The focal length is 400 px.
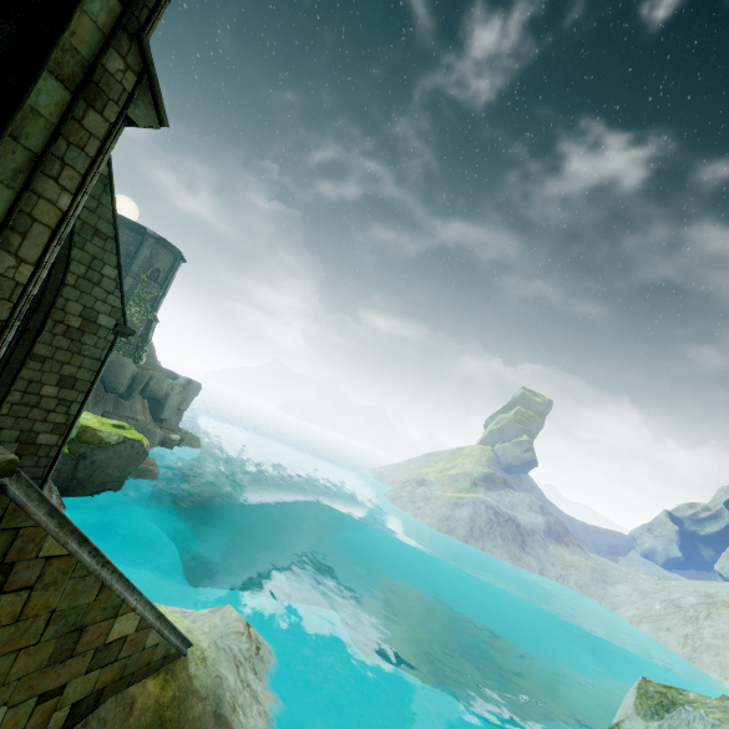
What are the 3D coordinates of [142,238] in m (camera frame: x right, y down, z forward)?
(-16.66, -9.39, 30.58)

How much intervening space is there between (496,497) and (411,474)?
2199cm

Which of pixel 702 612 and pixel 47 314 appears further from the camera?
pixel 702 612

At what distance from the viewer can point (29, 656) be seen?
15.2 feet

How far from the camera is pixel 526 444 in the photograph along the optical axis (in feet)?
223

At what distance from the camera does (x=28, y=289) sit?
5552 millimetres

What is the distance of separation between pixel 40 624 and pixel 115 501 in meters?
16.5

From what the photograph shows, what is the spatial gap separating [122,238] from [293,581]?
30686mm

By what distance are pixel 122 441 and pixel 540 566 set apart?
39.8m

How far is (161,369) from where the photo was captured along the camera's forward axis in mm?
36979

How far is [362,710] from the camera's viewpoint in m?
10.3

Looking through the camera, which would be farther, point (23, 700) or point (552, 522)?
point (552, 522)

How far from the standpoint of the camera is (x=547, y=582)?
122 ft

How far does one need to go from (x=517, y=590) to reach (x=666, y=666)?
34.4ft

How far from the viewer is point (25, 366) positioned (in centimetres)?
931

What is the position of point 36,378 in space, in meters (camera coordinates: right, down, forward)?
(-7.75, 0.35, 9.56)

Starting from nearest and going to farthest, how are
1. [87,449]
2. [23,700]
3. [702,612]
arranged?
[23,700] → [87,449] → [702,612]

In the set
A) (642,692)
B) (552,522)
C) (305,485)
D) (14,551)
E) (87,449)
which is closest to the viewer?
(14,551)

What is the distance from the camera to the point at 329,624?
14.2m

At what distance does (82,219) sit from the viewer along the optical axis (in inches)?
376

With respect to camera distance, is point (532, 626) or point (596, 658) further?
point (532, 626)

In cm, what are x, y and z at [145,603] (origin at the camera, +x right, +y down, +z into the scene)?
(-344, 378, 622)

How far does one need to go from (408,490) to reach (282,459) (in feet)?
120
